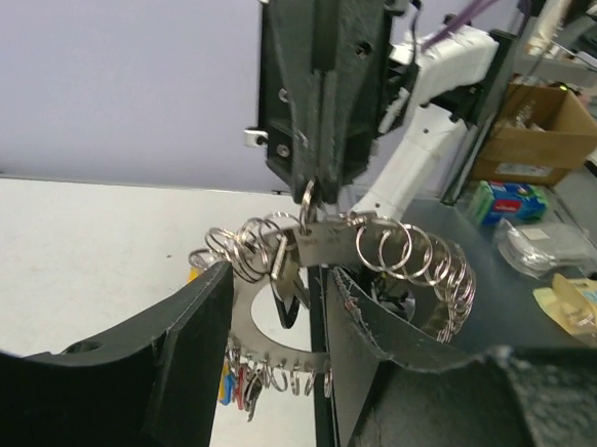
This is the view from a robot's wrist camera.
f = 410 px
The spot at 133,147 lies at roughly 82.6 cm from the camera.
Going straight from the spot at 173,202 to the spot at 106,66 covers 27.4 cm.
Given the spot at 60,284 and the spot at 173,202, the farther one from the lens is the spot at 173,202.
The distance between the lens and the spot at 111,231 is 72.7 cm.
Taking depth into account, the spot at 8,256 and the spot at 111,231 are 16.4 cm apart.
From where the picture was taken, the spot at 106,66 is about 71.3 cm away.
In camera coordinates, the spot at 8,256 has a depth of 65.8 cm.
